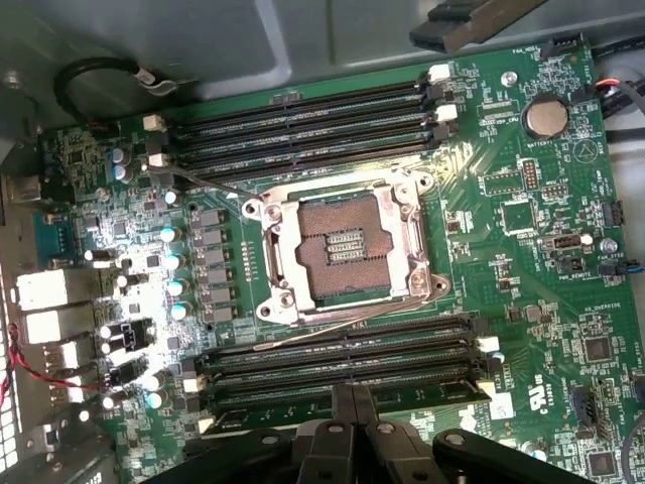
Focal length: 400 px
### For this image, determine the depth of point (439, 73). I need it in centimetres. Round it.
Maybe 19 centimetres.

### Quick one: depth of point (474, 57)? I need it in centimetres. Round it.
Maybe 21 centimetres.

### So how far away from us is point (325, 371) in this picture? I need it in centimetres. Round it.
The camera is 21 centimetres from point (325, 371).

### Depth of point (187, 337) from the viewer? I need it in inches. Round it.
I'd estimate 9 inches.

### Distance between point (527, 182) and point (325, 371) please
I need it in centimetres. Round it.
I'd say 15 centimetres.

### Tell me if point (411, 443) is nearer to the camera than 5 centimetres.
No

